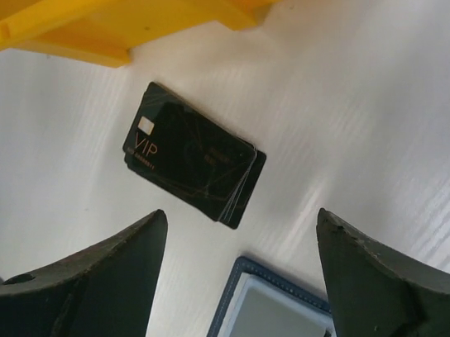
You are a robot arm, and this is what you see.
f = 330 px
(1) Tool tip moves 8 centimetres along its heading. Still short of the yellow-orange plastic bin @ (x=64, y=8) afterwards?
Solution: No.
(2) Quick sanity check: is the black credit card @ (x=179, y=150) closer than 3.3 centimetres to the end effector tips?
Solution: No.
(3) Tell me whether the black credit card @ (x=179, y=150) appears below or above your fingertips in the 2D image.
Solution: Above.
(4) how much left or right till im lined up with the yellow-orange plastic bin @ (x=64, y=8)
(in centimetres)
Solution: Left: 7.1 centimetres.
